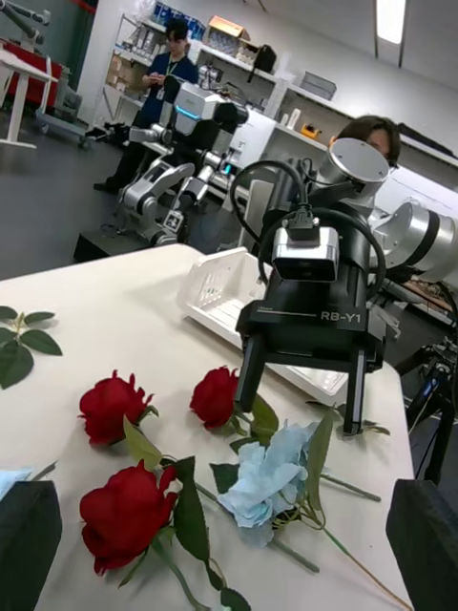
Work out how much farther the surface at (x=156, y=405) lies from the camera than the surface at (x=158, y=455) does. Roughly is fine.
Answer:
0.13 m
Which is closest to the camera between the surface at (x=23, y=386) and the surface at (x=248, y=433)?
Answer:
The surface at (x=23, y=386)
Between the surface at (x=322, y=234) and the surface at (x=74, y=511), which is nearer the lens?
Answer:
The surface at (x=322, y=234)
